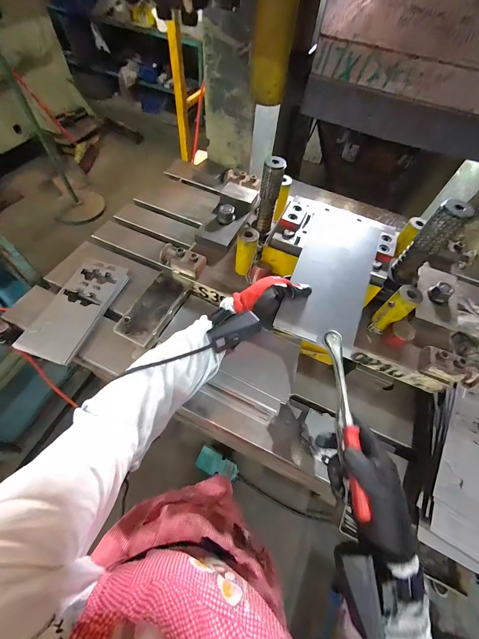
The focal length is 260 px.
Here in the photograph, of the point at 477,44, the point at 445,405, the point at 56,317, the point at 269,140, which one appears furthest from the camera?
the point at 269,140

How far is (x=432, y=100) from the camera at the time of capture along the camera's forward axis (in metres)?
0.270

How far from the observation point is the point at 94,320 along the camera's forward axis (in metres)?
0.600

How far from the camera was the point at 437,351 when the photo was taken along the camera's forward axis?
0.445 m

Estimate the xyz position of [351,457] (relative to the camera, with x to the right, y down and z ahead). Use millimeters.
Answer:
(124, 151, 283)

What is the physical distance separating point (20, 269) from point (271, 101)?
98.4 cm

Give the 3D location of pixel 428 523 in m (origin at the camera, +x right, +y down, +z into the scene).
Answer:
(0.311, 0.336, 0.423)

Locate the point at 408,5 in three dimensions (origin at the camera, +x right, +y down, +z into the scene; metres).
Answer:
(0.150, -0.279, 0.229)

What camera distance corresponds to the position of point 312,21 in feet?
0.912

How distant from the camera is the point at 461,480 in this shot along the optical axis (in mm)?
448

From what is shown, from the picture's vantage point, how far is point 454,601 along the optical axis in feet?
3.870

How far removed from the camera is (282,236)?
49.7 cm

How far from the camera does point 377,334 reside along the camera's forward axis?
1.642 ft

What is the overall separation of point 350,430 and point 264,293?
206 mm

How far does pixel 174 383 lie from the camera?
32.4 cm

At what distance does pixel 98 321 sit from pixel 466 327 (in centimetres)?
88.3

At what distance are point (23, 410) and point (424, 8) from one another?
153.5 centimetres

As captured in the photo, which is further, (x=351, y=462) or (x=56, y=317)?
(x=56, y=317)

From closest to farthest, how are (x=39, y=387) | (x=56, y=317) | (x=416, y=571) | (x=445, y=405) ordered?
(x=416, y=571), (x=445, y=405), (x=56, y=317), (x=39, y=387)

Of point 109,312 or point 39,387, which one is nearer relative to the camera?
point 109,312

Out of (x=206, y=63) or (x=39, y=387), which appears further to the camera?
(x=39, y=387)

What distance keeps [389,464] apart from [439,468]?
25.4 centimetres

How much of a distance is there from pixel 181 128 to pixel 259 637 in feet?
4.417
